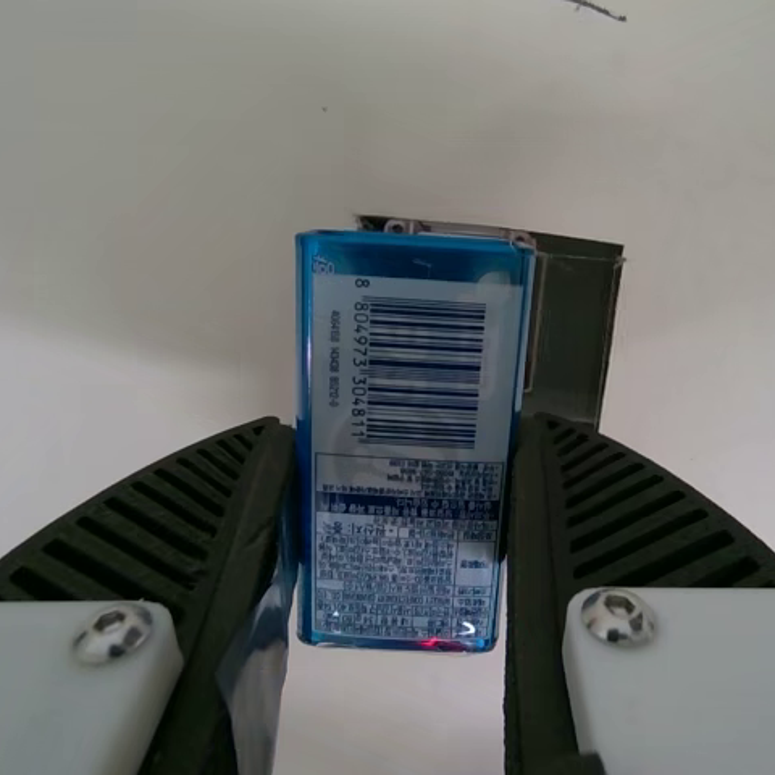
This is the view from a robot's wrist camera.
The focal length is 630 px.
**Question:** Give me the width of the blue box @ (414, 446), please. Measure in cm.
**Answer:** Approximately 3.8 centimetres.

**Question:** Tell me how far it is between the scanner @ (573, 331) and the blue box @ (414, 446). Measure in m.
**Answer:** About 0.071 metres, straight-line.

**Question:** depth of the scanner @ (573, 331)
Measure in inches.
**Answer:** Approximately 6.6 inches.

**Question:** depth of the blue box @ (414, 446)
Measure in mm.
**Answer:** 113 millimetres from the camera.

